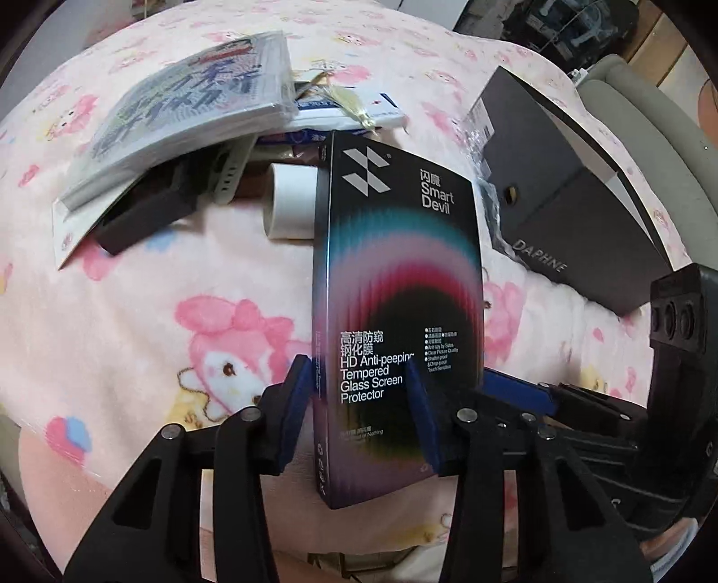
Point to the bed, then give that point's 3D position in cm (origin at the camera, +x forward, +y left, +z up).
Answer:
(134, 314), at (10.7, 11.5, -1.1)

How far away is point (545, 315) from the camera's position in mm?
193

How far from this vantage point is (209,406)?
0.106 meters

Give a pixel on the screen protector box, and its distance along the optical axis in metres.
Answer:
(395,287), 0.125 metres

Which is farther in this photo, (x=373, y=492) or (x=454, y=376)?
(x=454, y=376)

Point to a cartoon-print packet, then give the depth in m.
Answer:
[188,112], 0.110 m

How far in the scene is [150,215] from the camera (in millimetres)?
116

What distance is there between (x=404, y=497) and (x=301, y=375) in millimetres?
99

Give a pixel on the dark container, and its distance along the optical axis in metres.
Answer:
(560,202), 0.152 metres

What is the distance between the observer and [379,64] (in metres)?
0.311

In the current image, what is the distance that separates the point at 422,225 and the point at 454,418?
0.096 metres

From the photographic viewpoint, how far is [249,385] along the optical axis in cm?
11.8

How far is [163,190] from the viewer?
0.114 metres

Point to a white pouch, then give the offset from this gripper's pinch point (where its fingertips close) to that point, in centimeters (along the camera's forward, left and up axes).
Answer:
[383,111], offset (6.1, -2.2, 18.4)

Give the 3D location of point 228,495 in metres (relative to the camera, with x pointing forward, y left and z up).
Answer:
(0.045, 0.029, -0.046)

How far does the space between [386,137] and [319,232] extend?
0.159 meters

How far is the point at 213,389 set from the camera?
0.360ft

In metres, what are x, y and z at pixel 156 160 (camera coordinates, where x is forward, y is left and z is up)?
(0.112, 0.113, 0.075)

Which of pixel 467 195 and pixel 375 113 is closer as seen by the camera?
pixel 467 195

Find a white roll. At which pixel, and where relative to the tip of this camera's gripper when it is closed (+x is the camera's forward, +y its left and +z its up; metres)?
[289, 206], offset (0.002, 0.034, 0.078)

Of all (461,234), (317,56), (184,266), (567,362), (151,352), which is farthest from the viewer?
(317,56)

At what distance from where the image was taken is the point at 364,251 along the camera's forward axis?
120 millimetres

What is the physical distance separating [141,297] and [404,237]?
14.0cm
